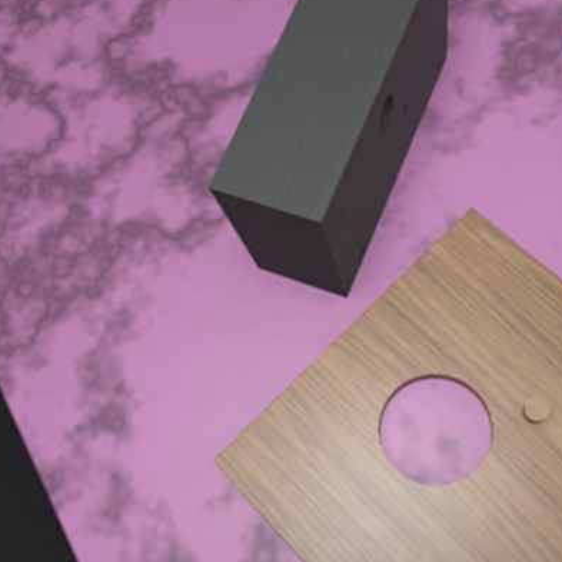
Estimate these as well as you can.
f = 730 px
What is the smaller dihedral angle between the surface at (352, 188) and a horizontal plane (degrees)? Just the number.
90
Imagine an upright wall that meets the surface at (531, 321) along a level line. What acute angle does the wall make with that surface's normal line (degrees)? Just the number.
0
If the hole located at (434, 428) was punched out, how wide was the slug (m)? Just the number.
0.05
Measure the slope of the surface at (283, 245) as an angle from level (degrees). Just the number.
90
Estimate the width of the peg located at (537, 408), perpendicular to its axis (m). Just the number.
0.01
